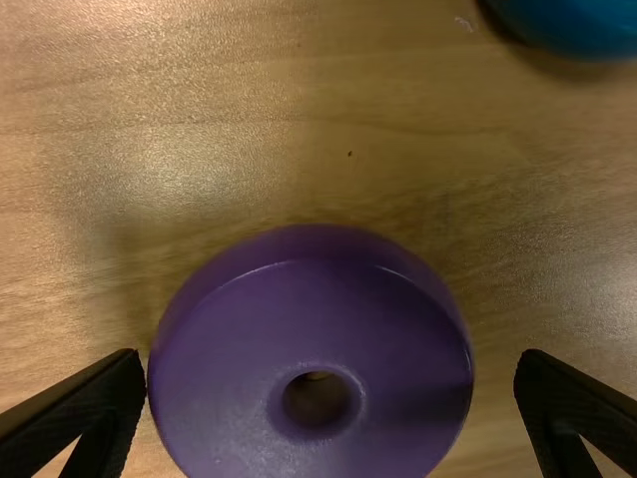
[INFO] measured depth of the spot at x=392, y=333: 8 cm
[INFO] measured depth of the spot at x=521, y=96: 9 cm
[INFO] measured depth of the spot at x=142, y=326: 10 cm
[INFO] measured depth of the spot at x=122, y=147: 9 cm
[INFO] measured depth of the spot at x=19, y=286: 9 cm
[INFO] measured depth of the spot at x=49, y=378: 10 cm
